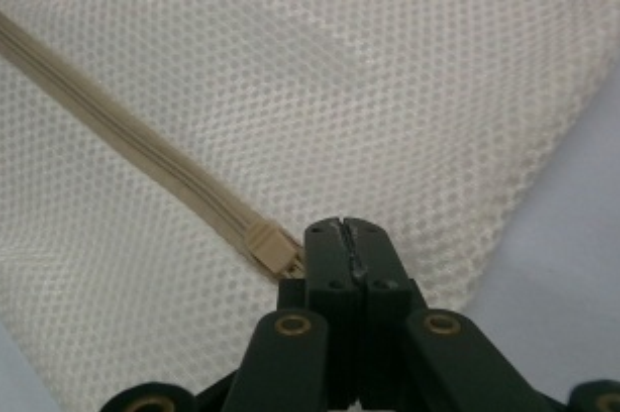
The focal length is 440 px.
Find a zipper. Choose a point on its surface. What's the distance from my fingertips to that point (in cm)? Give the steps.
Where the fingertips would meet: pixel (351, 267), depth ≈ 11.2 cm
Zipper: pixel (261, 241), depth ≈ 12.5 cm
Forward = object depth − fingertip depth = 12.5 − 11.2 = 1.3 cm
Right of the fingertips ≈ -2.4 cm
Down from the fingertips ≈ -0.7 cm
Straight-line distance = √(forward² + right² + down²) = √(1.3² + (-2.4)² + (-0.7)²) = 2.8 cm
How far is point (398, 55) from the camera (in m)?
0.15
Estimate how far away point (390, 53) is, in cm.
14.8
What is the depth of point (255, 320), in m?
0.11
